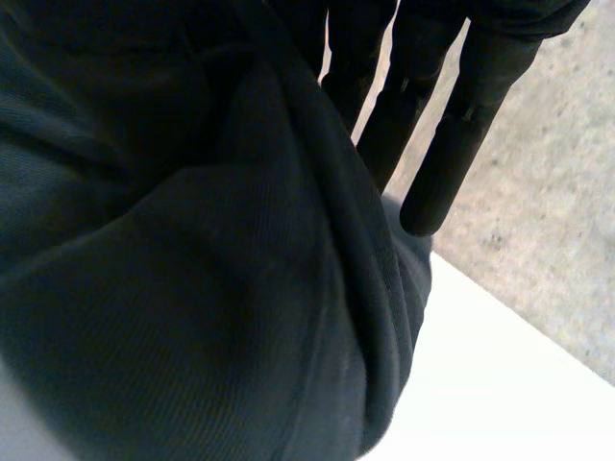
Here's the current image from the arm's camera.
Q: Find the distance between the surface at <608, 195> and the camera. No need to be exact.
A: 20 inches
Q: Can you tell if the surface at <584, 277> is more than 16 inches away from the camera? Answer yes or no.
A: Yes
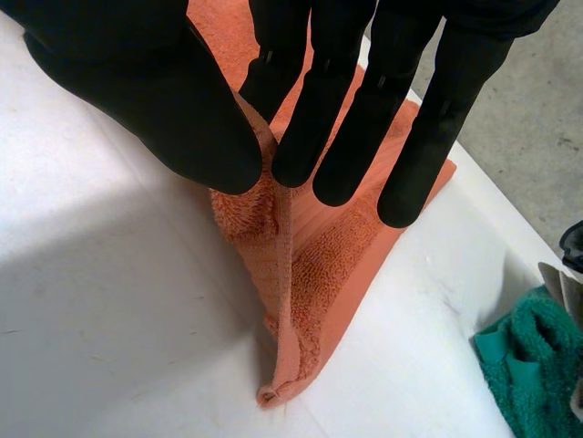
Q: Find the distance between the surface at <533, 139> and the camera. No need to be exact.
A: 21 inches
Q: Can you tell if the surface at <210, 286> is more than 15 inches away from the camera? Answer yes or no.
A: No
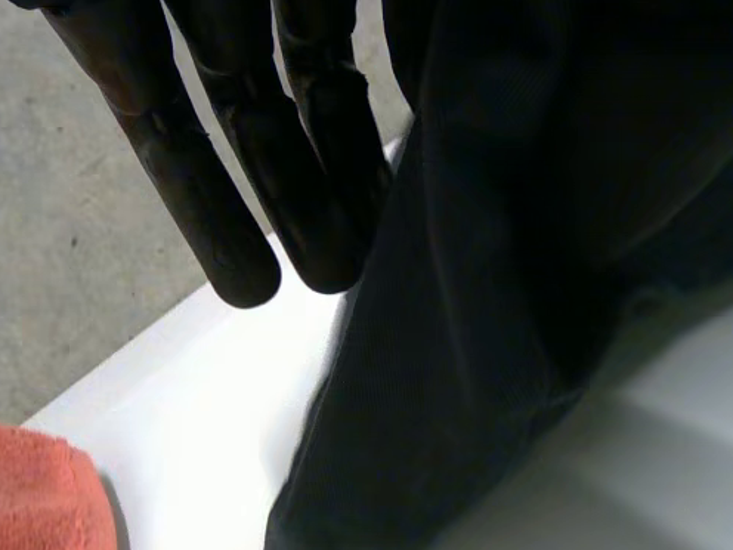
Q: Find the distance between the surface at <271, 326> and the camera. No need to be exact.
A: 14 inches
Q: Can you tell if the surface at <194, 451> is more than 8 inches away from the camera? Answer yes or no.
A: Yes
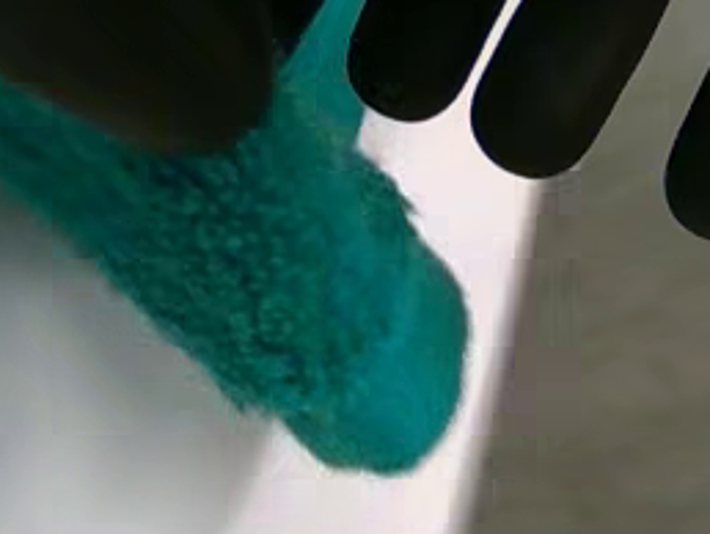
Q: Find the distance between the surface at <394, 26> and the camera. No need to be exact.
A: 5 inches
Q: Can you tell if the surface at <705, 282> is more than 20 inches away from the camera? Answer yes or no.
A: Yes
